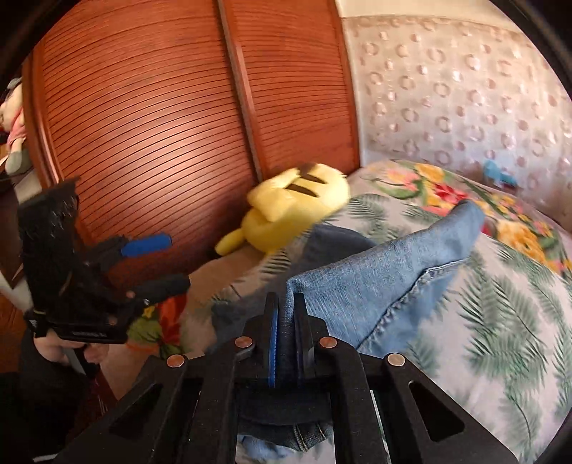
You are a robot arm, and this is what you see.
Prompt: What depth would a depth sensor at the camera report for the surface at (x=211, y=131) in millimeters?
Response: 610 mm

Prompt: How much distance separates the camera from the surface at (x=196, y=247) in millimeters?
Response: 724 mm

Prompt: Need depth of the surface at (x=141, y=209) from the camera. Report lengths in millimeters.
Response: 552 mm

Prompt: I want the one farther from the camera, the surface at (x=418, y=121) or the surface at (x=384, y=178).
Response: the surface at (x=418, y=121)

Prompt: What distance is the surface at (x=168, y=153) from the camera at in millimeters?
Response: 548 mm

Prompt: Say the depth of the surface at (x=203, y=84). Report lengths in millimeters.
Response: 523 mm

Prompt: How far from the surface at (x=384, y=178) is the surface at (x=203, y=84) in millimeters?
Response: 955 mm

